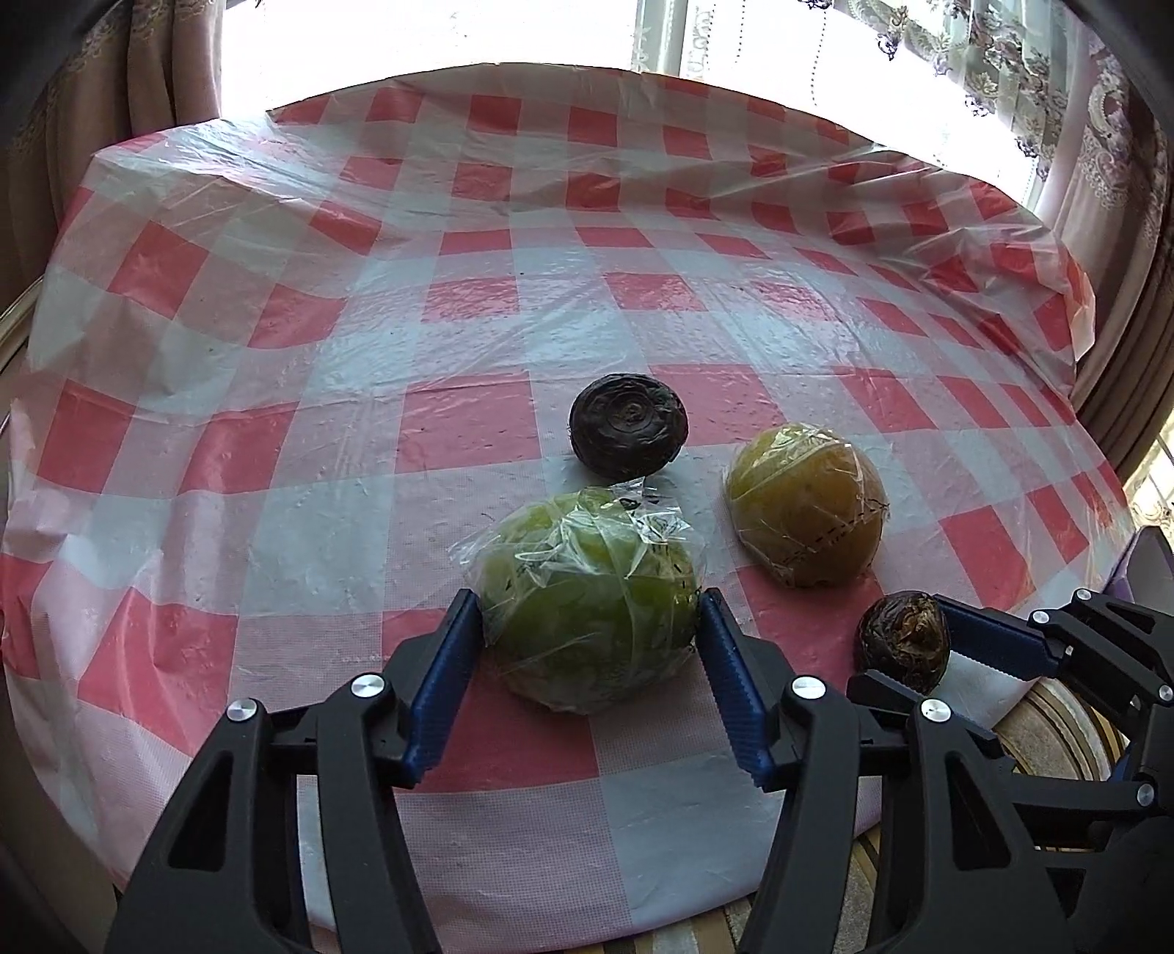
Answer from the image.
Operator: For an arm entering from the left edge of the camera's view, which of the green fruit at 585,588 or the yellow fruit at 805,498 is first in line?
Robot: The green fruit
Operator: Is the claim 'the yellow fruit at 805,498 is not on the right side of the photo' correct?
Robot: No
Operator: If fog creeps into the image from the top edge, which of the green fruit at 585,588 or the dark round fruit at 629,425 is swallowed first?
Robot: The dark round fruit
